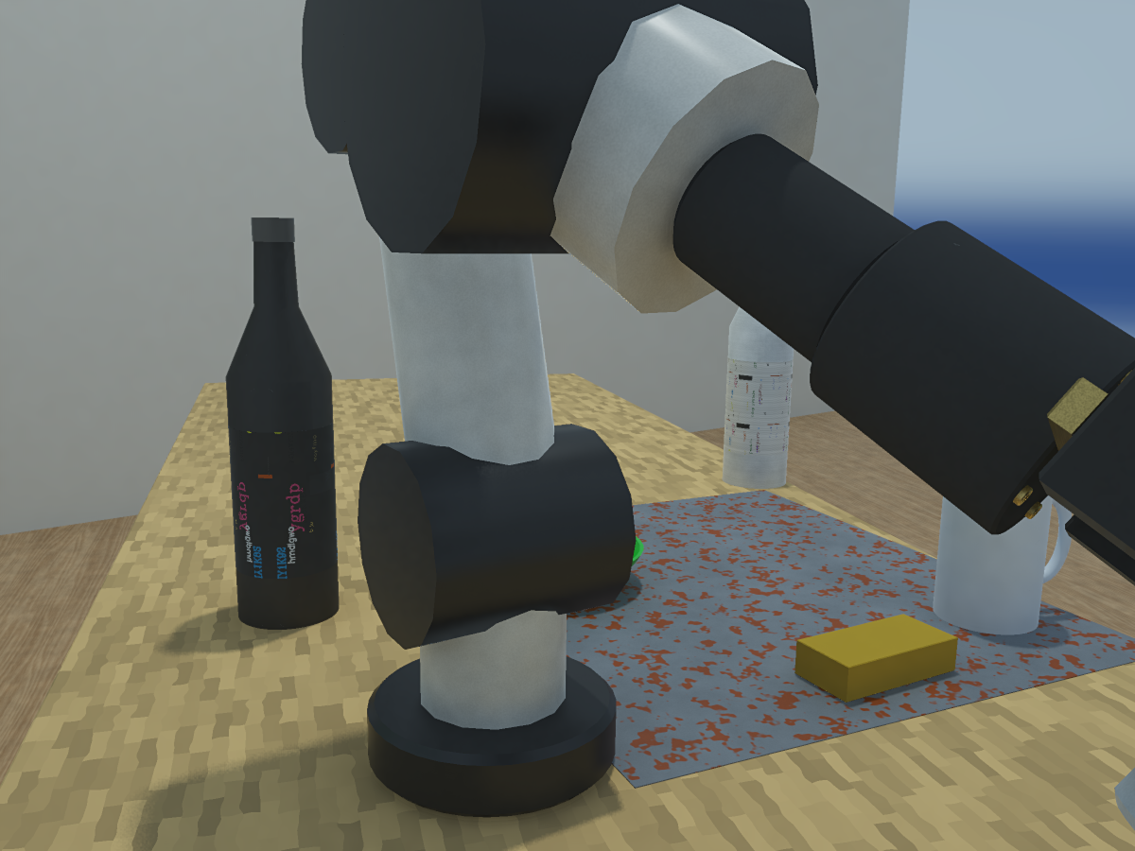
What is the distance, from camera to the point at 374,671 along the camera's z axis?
2.188ft

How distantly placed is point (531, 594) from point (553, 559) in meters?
0.021

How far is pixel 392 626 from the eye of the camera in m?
0.523

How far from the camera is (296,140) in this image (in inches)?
143.32

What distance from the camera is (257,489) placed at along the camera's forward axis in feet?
2.341

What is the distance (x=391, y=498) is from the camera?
1.669ft

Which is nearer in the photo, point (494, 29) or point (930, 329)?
point (930, 329)

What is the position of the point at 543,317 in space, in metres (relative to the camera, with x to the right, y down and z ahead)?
(-0.109, -0.488, 4.438)

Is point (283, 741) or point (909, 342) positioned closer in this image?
point (909, 342)

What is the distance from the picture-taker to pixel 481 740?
0.509m

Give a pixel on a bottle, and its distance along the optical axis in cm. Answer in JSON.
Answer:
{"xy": [757, 406], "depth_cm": 114.1}

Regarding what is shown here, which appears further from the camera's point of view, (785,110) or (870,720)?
(870,720)

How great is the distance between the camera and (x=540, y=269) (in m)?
4.386

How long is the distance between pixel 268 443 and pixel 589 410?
97.3cm

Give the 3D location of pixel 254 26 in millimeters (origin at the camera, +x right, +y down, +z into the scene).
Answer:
(-1106, -1414, 3485)

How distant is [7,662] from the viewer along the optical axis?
2325 mm

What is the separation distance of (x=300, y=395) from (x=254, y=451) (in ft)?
0.170

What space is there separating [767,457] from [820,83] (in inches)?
183.30
